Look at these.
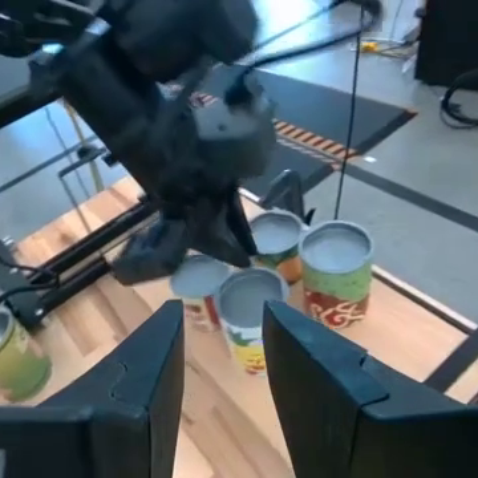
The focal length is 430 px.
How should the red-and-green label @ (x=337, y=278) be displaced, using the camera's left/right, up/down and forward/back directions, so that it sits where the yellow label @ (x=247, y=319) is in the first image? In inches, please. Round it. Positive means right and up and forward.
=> -3, -1, +0
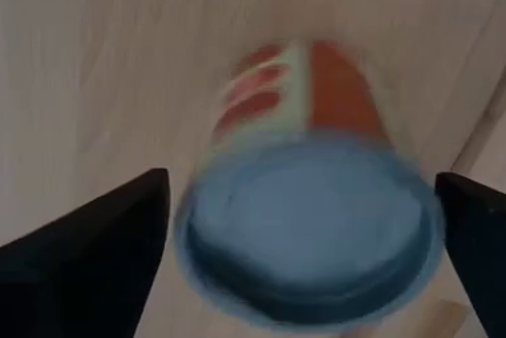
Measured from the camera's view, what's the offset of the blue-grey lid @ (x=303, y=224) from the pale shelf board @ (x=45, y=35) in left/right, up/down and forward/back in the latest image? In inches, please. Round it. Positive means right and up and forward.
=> +3, -2, -2
